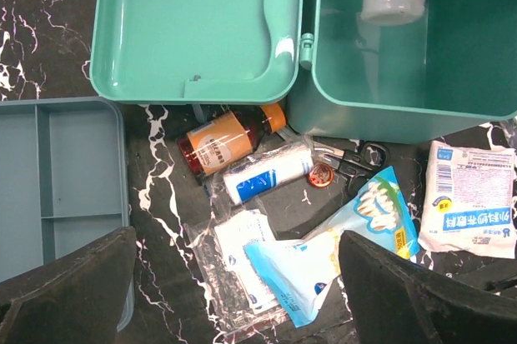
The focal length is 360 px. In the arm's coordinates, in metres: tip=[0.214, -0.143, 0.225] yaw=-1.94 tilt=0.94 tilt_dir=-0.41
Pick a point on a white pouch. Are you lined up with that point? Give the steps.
White pouch: at (467, 218)
Spot straight below the gripper: (224, 227)
Error right in the picture ≈ 0.241 m
Error up in the picture ≈ 0.010 m
Picture right, in the arm's axes = (cos(yaw), sin(yaw)) = (cos(-1.94), sin(-1.94)) = (-0.361, -0.933)
Picture up, in the arm's axes = (-sin(yaw), cos(yaw)) = (0.933, -0.361)
Move = error right × picture right + error up × picture up = 0.241 × (-0.361, -0.933) + 0.010 × (0.933, -0.361) = (-0.078, -0.228) m
New position = tip + move = (0.214, -0.143) + (-0.078, -0.228) = (0.136, -0.371) m
Length of the move = √((-0.078)² + (-0.228)²) = 0.241 m
Lined up (within 0.02 m)? 0.241 ≥ 0.02, so no
